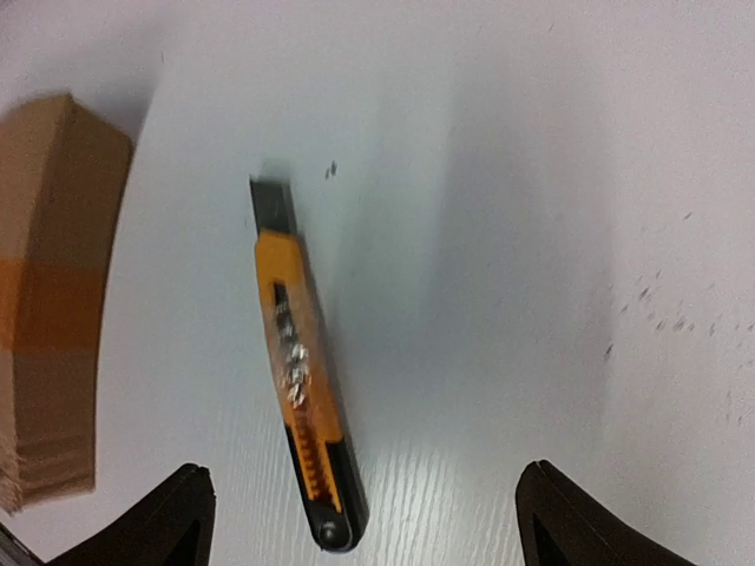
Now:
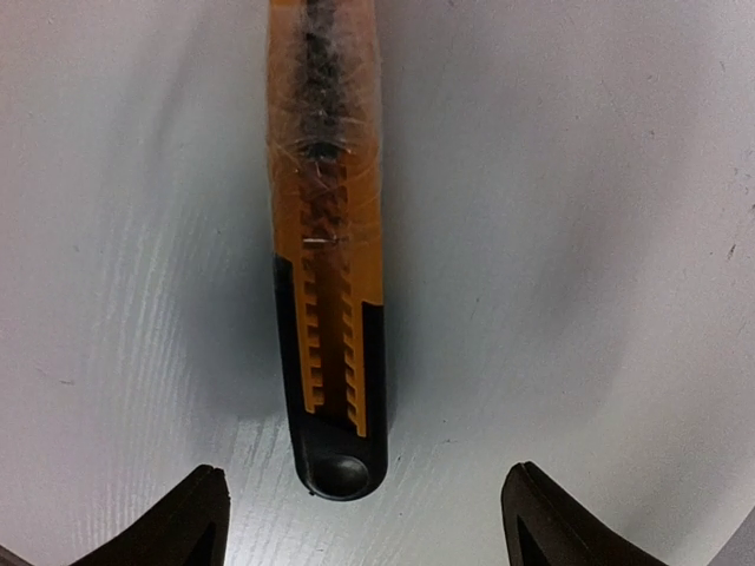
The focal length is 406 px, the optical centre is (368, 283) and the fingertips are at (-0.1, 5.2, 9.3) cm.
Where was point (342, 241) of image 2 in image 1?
[311, 413]
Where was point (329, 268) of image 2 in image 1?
[308, 428]
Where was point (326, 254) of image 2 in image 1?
[305, 420]
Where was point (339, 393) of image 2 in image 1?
[326, 490]
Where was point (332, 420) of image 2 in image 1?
[323, 503]
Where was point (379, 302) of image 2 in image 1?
[335, 441]
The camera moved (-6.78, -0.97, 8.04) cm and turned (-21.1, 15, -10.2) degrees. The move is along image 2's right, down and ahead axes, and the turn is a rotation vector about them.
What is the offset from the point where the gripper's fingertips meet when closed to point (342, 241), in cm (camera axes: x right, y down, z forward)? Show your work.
Match in image 1: (311, 413)
Lens distortion: small
With the camera's turn undone = (311, 413) rotated by (21.1, -15, 10.2) degrees = (190, 241)
Parallax in x = 190 - 342 = -152 px
Pixels from centre = 190 - 368 = -178 px
Depth = (focal length · move right - pixels from centre · move ahead) / parallax = (406 · (-6.78) - (-178) · 8.04) / (-152) = (-2752.68 - (-1431.12)) / (-152) = -1321.56 / (-152) = 8.7 cm
Right of the camera = (x - centre x) · depth / focal length = (342 - 368) · 8.7 / 406 = -0.6 cm
Down from the camera = (y - centre y) · depth / focal length = (241 - 283) · 8.7 / 406 = -0.9 cm
From the fingertips = (right, down, depth) - fingertips = (-0.6, -0.9, 8.7) - (-0.1, 5.2, 9.3) = (-0.5, -6.1, -0.6) cm
Between the fingers? no
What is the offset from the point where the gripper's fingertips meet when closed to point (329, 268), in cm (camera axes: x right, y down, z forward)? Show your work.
Match in image 1: (308, 428)
Lens distortion: small
With the camera's turn undone = (308, 428) rotated by (21.1, -15, 10.2) degrees = (186, 255)
Parallax in x = 186 - 329 = -143 px
Pixels from centre = 186 - 368 = -182 px
Depth = (focal length · move right - pixels from centre · move ahead) / parallax = (406 · (-6.78) - (-182) · 8.04) / (-143) = (-2752.68 - (-1463.28)) / (-143) = -1289.4 / (-143) = 9.0 cm
Right of the camera = (x - centre x) · depth / focal length = (329 - 368) · 9.0 / 406 = -0.9 cm
Down from the camera = (y - centre y) · depth / focal length = (268 - 283) · 9.0 / 406 = -0.3 cm
From the fingertips = (right, down, depth) - fingertips = (-0.9, -0.3, 9.0) - (-0.1, 5.2, 9.3) = (-0.8, -5.5, -0.3) cm
Between the fingers? no
